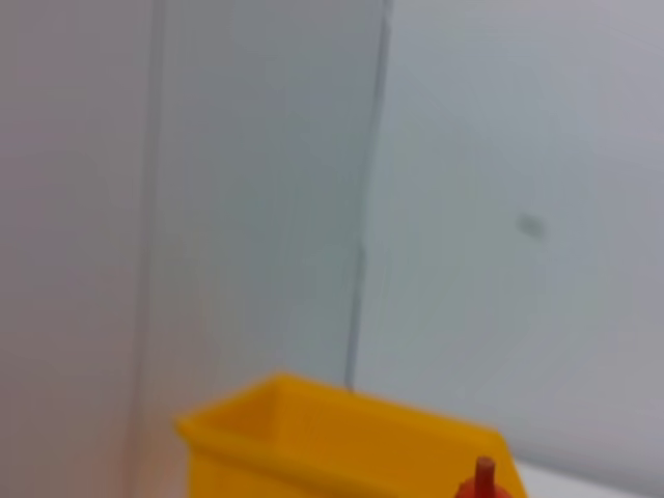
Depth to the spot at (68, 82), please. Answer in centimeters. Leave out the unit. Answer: 36.7
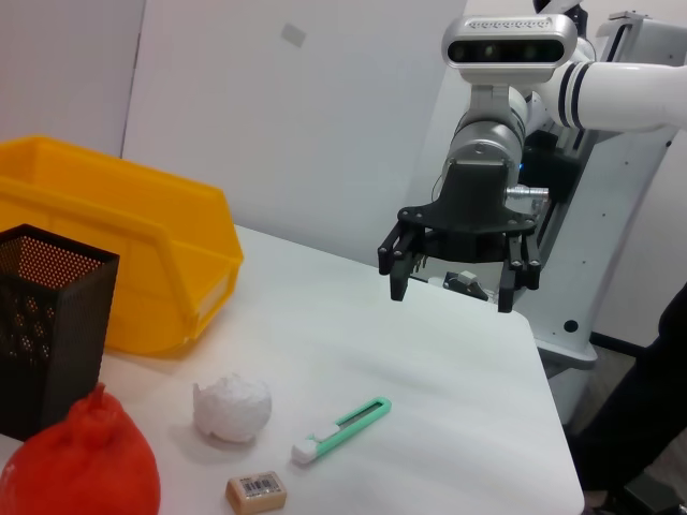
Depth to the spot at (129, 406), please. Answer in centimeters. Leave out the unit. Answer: 47.0
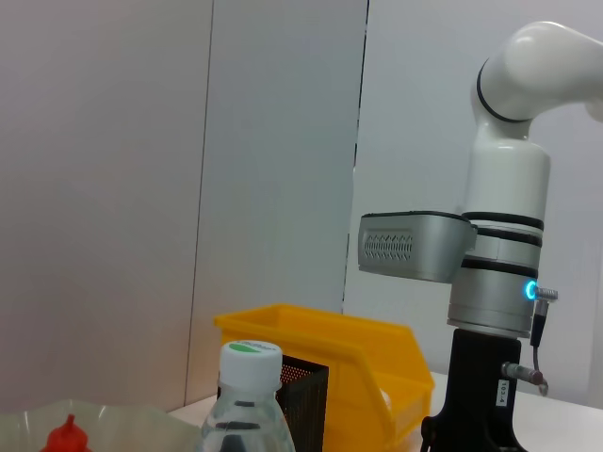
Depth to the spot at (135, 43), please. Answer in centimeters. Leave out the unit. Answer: 58.8
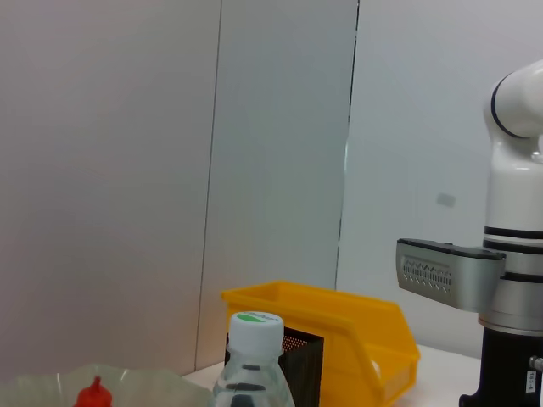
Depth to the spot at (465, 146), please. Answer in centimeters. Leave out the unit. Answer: 91.8
